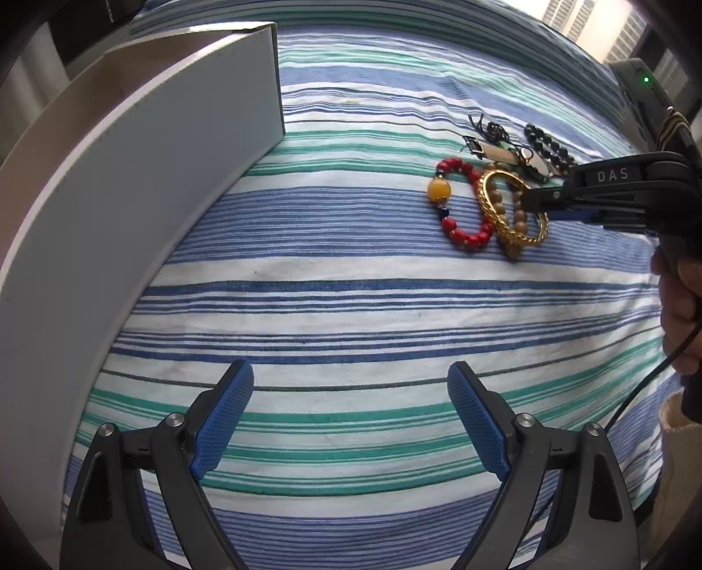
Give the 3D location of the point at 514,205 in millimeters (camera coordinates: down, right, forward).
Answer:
(-67, 131, 178)

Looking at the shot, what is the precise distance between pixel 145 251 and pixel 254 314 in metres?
0.078

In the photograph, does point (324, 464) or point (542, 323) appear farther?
point (542, 323)

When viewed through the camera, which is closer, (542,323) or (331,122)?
(542,323)

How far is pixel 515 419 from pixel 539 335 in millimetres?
113

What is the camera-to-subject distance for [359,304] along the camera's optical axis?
0.148 m

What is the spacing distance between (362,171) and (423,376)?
5.49 inches

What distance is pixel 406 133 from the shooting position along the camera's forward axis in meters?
0.196

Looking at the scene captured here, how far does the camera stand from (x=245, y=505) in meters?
0.106

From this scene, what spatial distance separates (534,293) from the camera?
0.521 feet

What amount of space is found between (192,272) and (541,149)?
1.119ft

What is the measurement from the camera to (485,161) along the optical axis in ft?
0.638

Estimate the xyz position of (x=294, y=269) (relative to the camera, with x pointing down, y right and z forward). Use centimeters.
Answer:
(-1.2, -3.1, 15.1)

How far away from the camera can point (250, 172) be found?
172 millimetres

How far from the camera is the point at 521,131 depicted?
0.225m

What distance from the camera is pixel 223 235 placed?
0.155 metres

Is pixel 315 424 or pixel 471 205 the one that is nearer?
pixel 315 424

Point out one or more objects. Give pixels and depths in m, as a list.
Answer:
- white box (145, 184): 0.101 m
